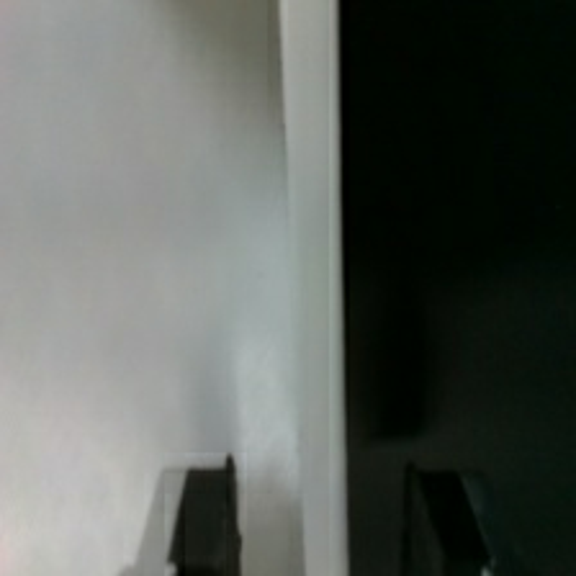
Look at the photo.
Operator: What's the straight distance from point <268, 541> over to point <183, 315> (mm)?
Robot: Approx. 38 mm
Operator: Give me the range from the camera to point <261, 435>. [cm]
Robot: Approx. 9.4 cm
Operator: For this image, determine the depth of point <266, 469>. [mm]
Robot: Approx. 96 mm
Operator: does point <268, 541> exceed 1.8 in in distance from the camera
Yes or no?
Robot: Yes
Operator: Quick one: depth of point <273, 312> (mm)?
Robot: Approx. 88 mm
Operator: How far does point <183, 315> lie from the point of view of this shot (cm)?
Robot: Approx. 8.7 cm
